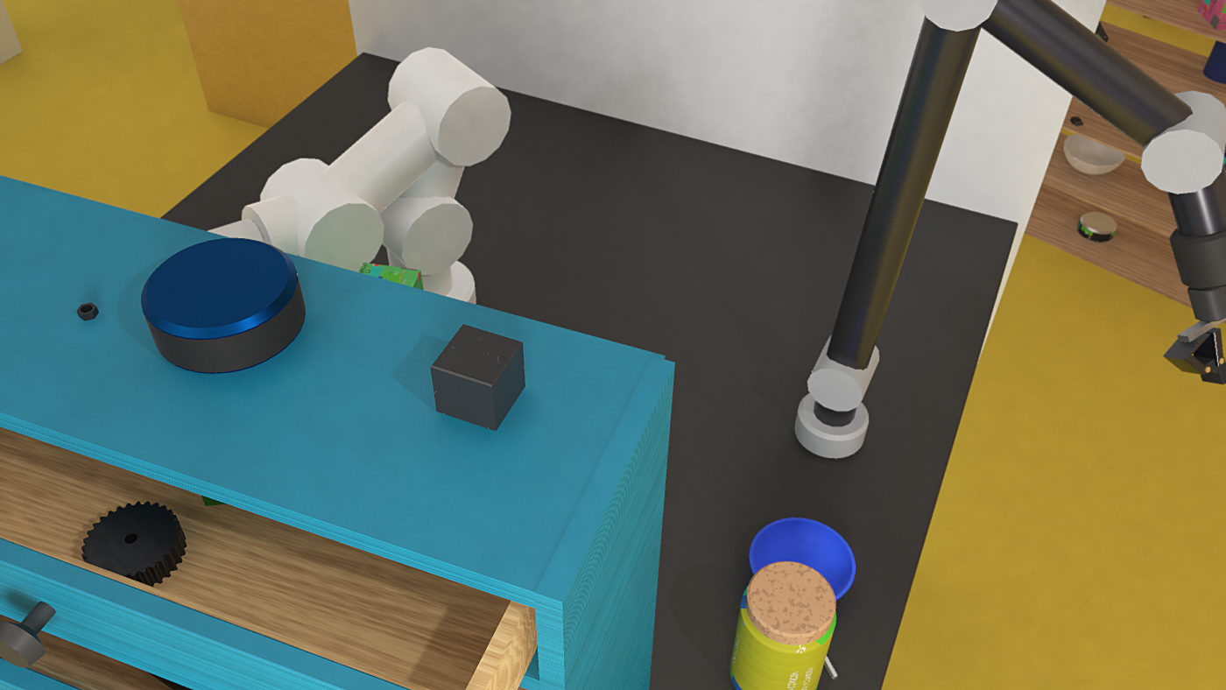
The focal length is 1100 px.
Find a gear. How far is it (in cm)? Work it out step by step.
Location: (137, 543)
Opposite edges: (95, 522), (182, 554)
Span in the image = √((182 - 95)² + (554 - 522)²) = 93 px
Physical span ≈ 5.4 cm
Distance from the camera = focal length × physical span / span in the image = 1100 × 5.4 / 93 = 63.9 cm
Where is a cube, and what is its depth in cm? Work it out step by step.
Location: (478, 376)
Opposite edges: (434, 361), (522, 391)
Span in the image = √((522 - 434)² + (391 - 361)²) = 93 px
Physical span ≈ 5.1 cm
Distance from the camera = focal length × physical span / span in the image = 1100 × 5.1 / 93 = 60.3 cm
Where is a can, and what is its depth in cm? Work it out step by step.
Location: (223, 305)
Opposite edges: (148, 324), (300, 286)
Span in the image = √((300 - 148)² + (324 - 286)²) = 157 px
Physical span ≈ 8.2 cm
Distance from the camera = focal length × physical span / span in the image = 1100 × 8.2 / 157 = 57.5 cm
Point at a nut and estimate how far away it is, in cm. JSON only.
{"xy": [88, 312], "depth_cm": 63.8}
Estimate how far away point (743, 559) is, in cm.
104.0
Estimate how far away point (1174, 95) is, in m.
0.82
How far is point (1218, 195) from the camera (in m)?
0.83
